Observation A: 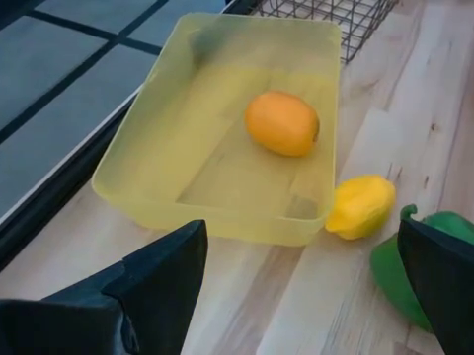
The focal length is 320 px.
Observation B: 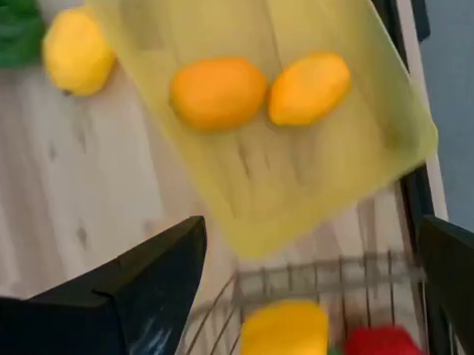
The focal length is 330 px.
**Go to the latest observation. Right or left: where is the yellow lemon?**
Left

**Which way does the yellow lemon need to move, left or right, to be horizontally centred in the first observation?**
Left

